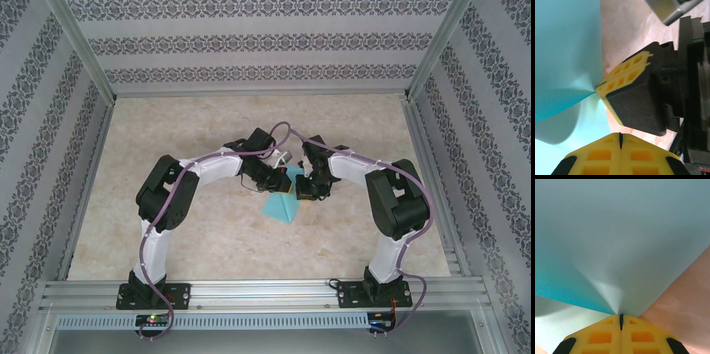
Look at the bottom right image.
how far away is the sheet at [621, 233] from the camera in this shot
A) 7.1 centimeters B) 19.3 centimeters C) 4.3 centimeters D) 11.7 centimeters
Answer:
A
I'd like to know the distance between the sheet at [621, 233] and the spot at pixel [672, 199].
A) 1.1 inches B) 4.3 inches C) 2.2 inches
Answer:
A
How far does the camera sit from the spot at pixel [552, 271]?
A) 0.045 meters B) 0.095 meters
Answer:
B
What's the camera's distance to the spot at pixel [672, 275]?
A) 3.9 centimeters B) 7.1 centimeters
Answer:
B
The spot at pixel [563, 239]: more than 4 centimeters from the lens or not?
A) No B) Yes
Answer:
B
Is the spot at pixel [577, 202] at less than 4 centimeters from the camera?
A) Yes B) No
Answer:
B
